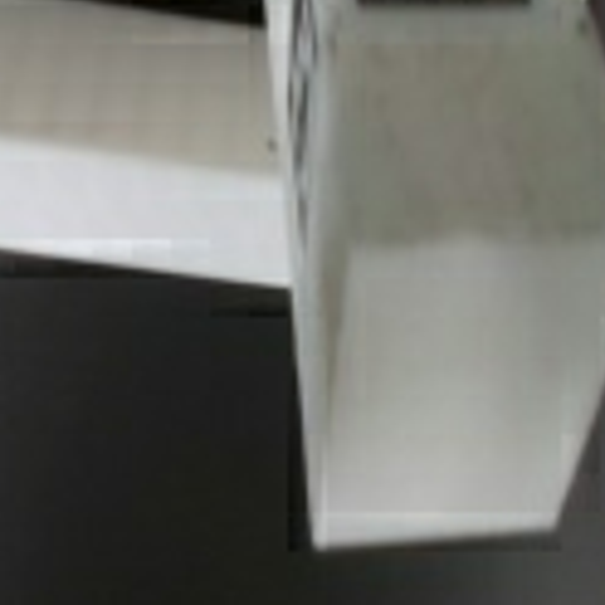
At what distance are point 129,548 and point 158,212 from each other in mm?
134

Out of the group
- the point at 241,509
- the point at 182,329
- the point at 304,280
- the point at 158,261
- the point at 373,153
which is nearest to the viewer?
the point at 373,153

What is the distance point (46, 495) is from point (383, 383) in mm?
227

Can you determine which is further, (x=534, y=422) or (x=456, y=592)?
(x=456, y=592)

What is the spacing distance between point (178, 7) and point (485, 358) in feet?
0.410

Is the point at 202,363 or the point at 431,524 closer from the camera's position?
the point at 431,524

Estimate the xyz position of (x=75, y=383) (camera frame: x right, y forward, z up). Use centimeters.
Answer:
(-7.3, 24.7, -1.5)

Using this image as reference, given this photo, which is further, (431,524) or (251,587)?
(251,587)

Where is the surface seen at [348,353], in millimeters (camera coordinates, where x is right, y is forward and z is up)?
(4, 71, -3)

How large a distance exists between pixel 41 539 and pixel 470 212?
25.2 centimetres

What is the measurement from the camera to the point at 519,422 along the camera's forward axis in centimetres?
7.8

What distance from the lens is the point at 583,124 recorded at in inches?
2.91

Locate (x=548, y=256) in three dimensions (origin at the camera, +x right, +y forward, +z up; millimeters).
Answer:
(22, 68, 2)

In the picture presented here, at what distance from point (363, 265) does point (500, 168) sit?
1.5 centimetres

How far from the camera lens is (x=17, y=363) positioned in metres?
0.243

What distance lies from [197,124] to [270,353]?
0.074 meters

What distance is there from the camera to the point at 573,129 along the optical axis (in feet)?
0.242

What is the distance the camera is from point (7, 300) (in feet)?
0.757

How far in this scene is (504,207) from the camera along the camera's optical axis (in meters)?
0.069

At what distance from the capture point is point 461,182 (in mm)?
70

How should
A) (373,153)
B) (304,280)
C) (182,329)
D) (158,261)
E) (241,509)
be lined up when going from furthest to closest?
(241,509) → (182,329) → (158,261) → (304,280) → (373,153)

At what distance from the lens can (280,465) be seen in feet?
0.861

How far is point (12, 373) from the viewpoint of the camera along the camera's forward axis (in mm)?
245
